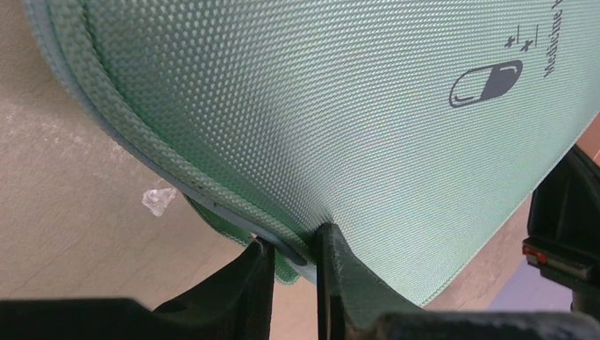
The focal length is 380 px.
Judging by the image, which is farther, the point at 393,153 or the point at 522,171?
the point at 522,171

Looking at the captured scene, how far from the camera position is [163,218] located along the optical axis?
0.664 ft

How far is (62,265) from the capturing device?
0.603ft

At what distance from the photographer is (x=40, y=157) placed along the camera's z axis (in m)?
0.15

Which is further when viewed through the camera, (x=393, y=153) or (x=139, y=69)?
(x=393, y=153)

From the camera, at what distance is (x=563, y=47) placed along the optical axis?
16.7 centimetres

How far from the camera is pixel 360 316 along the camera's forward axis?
0.217ft

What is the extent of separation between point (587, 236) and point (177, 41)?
28.6 cm

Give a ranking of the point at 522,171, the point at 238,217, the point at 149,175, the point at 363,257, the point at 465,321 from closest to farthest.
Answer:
the point at 465,321, the point at 238,217, the point at 363,257, the point at 149,175, the point at 522,171

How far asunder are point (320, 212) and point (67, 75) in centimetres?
8.5

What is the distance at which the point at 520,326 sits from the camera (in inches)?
1.26

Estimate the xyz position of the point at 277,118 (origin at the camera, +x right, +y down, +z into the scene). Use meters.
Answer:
(-0.006, -0.015, 0.108)

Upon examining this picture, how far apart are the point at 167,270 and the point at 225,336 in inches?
6.57

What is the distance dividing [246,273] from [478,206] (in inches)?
5.93

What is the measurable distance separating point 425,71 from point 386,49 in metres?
0.02

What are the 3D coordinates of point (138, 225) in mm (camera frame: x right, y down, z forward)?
(-82, 28, 196)

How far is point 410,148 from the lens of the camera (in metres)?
0.14

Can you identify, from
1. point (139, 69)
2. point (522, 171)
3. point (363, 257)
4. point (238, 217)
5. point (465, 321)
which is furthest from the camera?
point (522, 171)

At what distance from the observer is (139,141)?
0.09 metres

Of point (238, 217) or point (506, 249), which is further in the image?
point (506, 249)

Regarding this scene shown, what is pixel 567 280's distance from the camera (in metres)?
0.25

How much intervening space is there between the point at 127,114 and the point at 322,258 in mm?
65

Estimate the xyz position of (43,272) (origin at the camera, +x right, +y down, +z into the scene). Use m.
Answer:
(-0.119, 0.048, 0.181)
